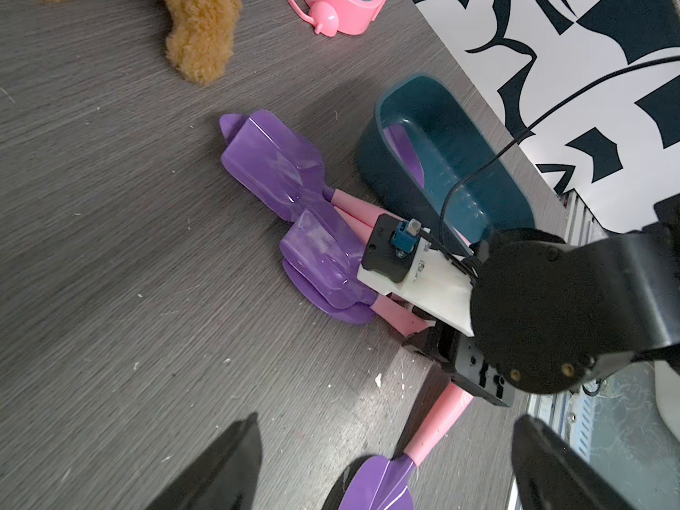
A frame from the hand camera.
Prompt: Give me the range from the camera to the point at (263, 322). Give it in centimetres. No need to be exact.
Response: It's roughly 27 cm from the lens.

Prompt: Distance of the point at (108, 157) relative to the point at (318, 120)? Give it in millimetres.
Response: ~194 mm

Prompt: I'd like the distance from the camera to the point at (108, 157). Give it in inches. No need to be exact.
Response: Depth: 10 in.

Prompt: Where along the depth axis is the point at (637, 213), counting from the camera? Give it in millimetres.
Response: Roughly 594 mm.

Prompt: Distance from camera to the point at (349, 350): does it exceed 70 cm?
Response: nope

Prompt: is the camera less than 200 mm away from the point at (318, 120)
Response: nope

